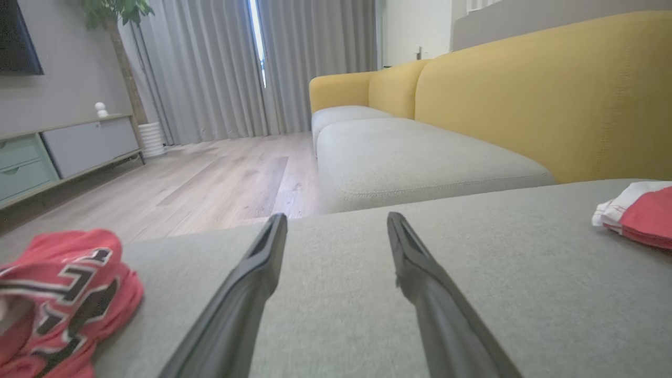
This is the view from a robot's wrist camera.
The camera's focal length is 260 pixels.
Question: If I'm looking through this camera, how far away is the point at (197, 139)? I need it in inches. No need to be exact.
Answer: Maybe 137 in.

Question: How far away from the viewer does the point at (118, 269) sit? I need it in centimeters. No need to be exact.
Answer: Its depth is about 21 cm.

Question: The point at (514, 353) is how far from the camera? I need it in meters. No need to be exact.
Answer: That's 0.16 m.

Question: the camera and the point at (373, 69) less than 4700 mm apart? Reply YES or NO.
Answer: YES

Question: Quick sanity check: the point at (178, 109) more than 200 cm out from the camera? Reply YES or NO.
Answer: YES

